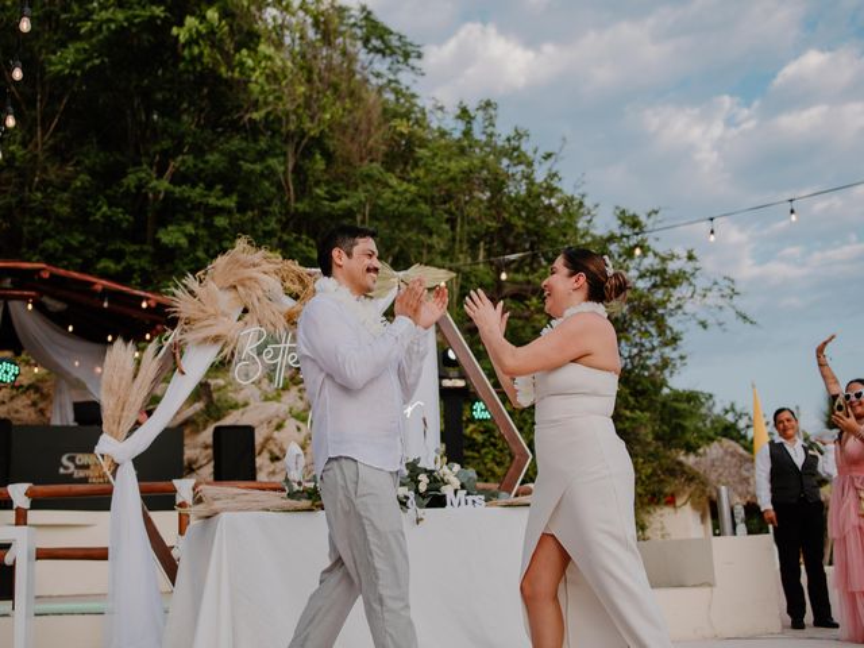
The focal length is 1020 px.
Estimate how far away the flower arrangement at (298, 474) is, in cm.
489.1
